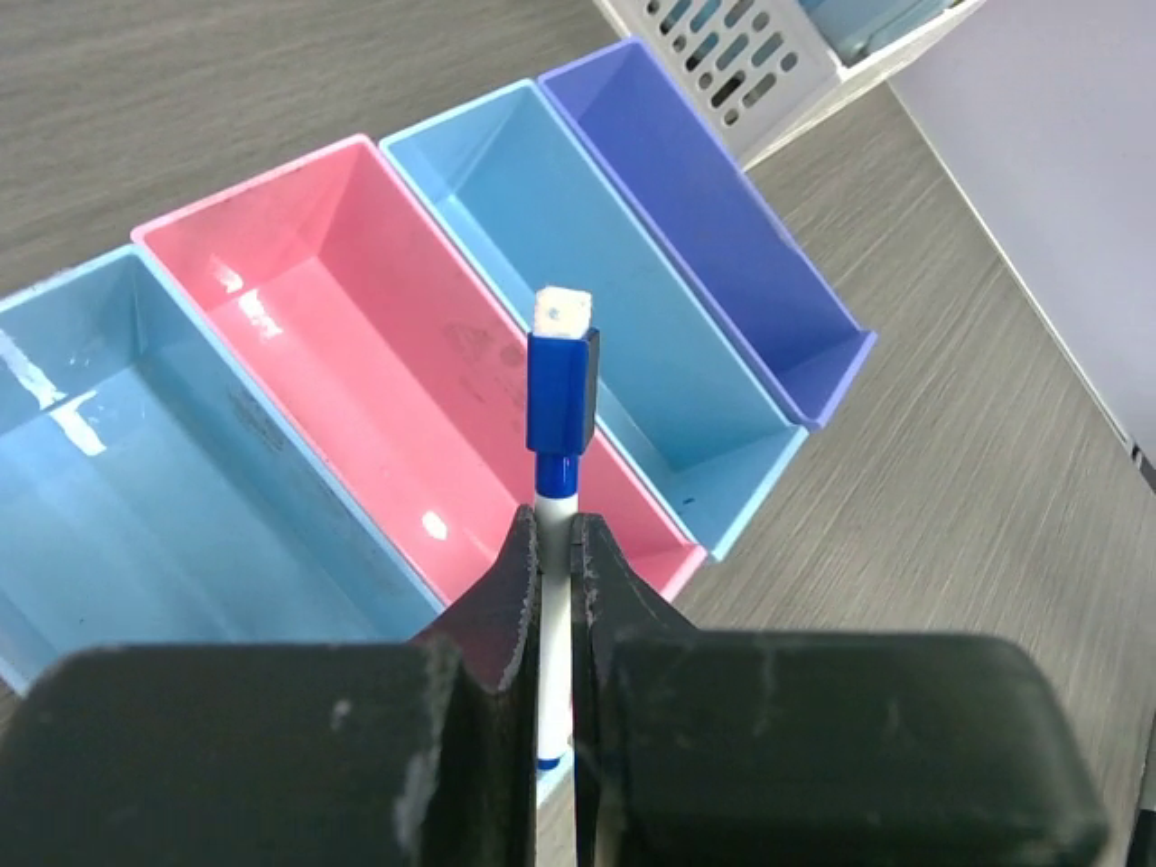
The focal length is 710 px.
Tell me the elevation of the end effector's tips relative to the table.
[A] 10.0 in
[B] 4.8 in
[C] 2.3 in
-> [B]
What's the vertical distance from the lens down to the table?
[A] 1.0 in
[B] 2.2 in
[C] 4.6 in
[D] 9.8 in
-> [D]
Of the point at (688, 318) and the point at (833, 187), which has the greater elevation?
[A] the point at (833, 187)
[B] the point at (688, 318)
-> [B]
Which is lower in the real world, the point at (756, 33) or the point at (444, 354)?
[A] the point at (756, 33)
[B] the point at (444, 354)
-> [B]
